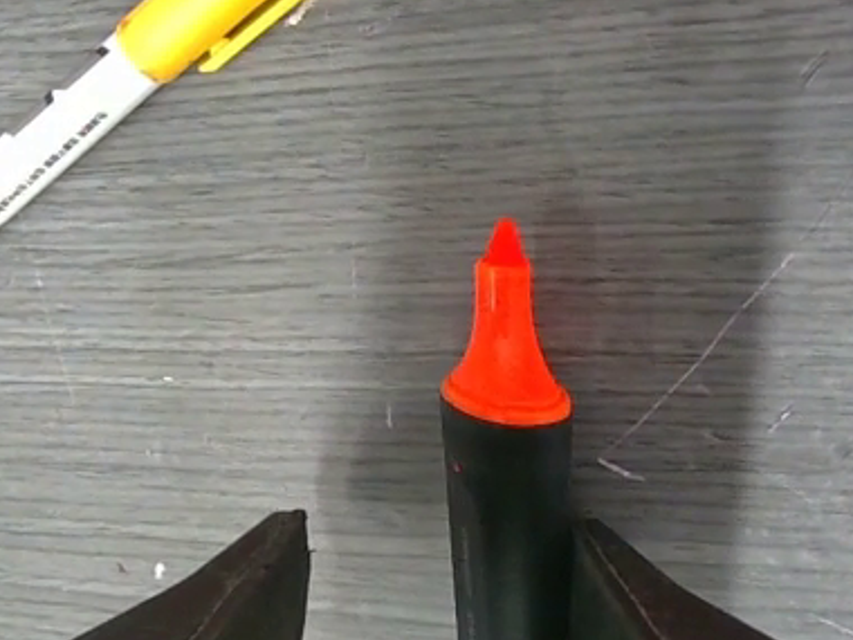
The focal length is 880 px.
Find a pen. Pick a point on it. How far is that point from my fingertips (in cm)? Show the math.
Where the fingertips would meet: at (433, 536), depth ≈ 14.9 cm
Pen: at (506, 407), depth ≈ 12.3 cm
Ahead = object depth − fingertip depth = 12.3 − 14.9 = -2.6 cm
Right of the fingertips ≈ 1.1 cm
Down from the fingertips ≈ -2.1 cm
Straight-line distance = √(ahead² + right² + down²) = √((-2.6)² + 1.1² + (-2.1)²) = 3.5 cm
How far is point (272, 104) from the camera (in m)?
0.141
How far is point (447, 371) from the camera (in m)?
0.149
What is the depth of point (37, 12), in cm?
14.7
